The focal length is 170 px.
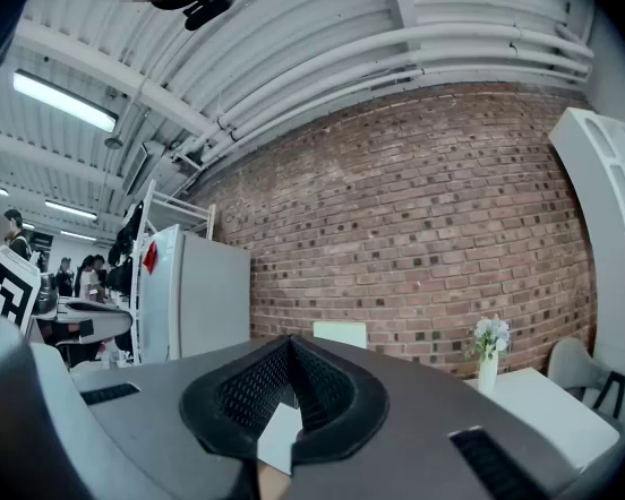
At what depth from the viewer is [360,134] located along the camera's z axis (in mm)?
1037

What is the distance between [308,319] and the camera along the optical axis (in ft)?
3.18

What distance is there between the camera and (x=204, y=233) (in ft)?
5.15

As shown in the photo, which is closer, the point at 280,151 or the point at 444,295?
the point at 444,295

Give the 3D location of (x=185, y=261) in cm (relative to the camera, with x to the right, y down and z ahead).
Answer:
(-61.0, 5.9, 69.9)

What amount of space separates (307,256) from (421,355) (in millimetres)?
818

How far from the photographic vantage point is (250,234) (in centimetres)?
128.6

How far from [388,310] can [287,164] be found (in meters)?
1.22

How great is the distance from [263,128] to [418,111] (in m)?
1.16

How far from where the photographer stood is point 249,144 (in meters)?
1.45

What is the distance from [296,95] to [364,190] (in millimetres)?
874

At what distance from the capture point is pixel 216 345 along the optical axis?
30.98 inches

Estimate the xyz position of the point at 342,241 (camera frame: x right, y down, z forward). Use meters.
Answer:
(0.170, -0.048, 0.971)

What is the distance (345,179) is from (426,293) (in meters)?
0.78

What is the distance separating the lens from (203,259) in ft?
2.62

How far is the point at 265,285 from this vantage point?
113.9 cm

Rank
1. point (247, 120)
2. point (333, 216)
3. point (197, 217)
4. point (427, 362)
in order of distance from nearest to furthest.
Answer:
1. point (427, 362)
2. point (333, 216)
3. point (247, 120)
4. point (197, 217)

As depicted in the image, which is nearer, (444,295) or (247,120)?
(444,295)

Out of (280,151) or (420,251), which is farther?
(280,151)

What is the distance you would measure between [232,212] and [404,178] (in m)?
1.36

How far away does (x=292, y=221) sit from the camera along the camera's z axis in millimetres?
1136

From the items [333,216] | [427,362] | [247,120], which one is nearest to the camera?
[427,362]

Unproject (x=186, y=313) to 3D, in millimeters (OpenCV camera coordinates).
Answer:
(-590, 307, 662)
